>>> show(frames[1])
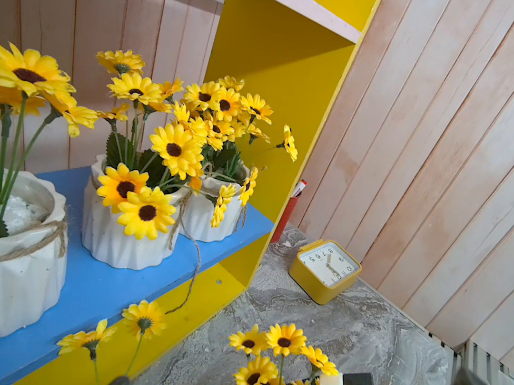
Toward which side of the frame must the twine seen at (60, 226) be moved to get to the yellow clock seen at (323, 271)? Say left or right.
right

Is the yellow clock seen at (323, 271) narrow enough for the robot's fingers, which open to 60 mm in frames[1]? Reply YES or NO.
NO

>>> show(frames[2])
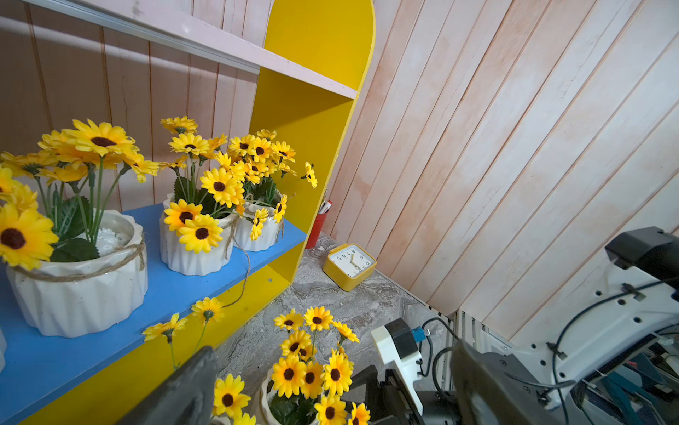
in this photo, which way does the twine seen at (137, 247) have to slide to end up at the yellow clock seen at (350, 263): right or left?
right

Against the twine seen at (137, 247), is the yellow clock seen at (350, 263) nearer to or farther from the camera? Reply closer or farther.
farther

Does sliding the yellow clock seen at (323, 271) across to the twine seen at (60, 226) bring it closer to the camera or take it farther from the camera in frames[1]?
closer

